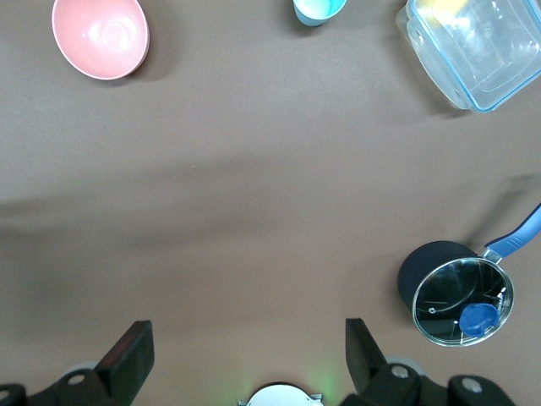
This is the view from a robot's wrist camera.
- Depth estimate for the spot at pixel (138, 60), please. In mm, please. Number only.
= 493
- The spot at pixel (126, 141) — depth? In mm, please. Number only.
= 563
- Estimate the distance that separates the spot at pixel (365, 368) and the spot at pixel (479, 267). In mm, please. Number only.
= 547
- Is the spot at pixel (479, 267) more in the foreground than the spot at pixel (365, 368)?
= No
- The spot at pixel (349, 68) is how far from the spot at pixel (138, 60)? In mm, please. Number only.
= 331
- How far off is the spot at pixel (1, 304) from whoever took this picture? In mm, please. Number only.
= 653
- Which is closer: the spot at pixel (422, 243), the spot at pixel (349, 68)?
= spot at pixel (349, 68)
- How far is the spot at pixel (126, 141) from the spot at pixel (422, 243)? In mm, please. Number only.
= 565
